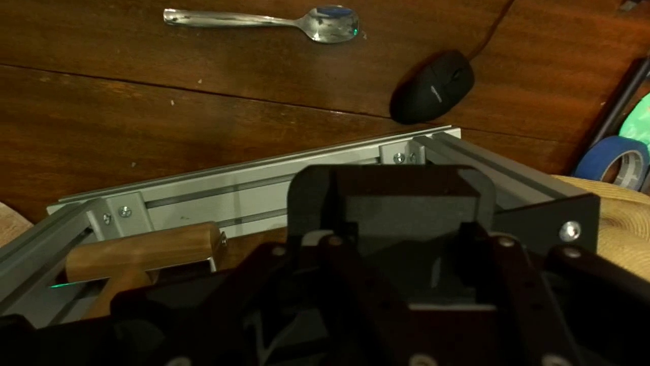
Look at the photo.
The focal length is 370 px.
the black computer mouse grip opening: 0.06 m
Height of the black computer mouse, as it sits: 0.03 m
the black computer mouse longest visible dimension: 0.11 m
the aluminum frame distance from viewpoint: 0.43 m
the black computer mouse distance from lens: 0.43 m
